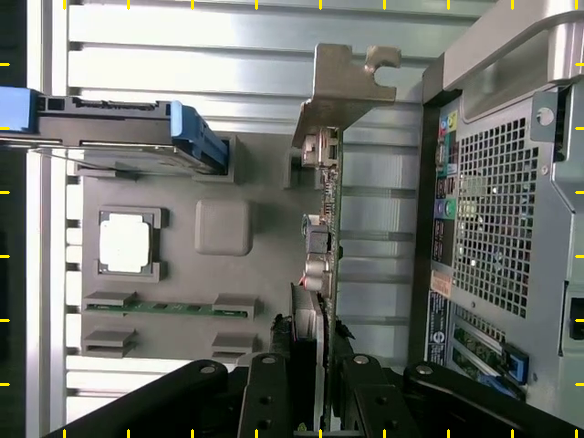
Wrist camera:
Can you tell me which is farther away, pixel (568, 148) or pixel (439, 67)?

Pixel (439, 67)

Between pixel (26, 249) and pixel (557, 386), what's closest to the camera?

Pixel (557, 386)

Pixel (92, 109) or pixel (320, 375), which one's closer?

Pixel (320, 375)

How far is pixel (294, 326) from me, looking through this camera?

About 5.3 in

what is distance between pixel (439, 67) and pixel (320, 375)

About 9.9 in

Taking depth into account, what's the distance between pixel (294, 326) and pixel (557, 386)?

About 5.2 in

